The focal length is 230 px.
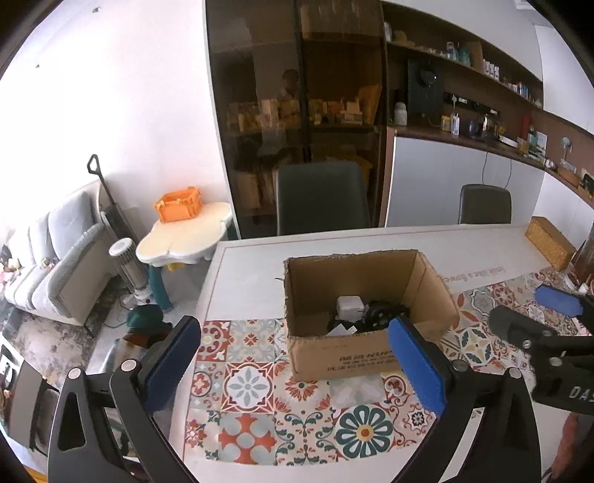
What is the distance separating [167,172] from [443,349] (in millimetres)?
1773

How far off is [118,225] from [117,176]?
41.6 centimetres

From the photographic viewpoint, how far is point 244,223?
1.327m

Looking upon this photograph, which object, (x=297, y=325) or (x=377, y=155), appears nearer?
(x=297, y=325)

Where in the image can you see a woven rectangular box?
[550, 242]

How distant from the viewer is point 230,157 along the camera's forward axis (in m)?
1.085

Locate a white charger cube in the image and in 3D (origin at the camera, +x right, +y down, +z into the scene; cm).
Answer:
(349, 307), at (9.5, 9.4, 37.9)

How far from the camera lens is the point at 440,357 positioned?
72 mm

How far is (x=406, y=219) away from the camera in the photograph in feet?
3.832

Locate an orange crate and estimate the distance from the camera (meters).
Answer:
[180,204], 1.309 meters

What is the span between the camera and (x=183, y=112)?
45.87 inches

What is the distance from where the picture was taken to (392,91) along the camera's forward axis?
1.075 metres

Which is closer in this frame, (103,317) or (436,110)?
(436,110)

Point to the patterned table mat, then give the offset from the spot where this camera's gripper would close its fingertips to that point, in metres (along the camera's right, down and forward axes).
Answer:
(260, 390), offset (-0.058, 0.198, 0.202)

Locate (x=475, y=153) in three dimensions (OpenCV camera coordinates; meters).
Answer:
(1.026, -0.563, 0.896)

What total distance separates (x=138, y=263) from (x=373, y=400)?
149.7 cm

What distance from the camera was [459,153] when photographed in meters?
0.912

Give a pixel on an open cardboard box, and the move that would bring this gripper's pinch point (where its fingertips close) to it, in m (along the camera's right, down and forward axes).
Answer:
(345, 359), offset (0.070, 0.110, 0.150)

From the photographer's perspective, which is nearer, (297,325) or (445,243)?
(297,325)

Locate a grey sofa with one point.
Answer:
(56, 260)

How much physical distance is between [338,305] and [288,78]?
3.455ft

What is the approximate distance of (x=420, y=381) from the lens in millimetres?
72

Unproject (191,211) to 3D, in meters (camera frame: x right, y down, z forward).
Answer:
(-0.673, -0.263, 1.358)
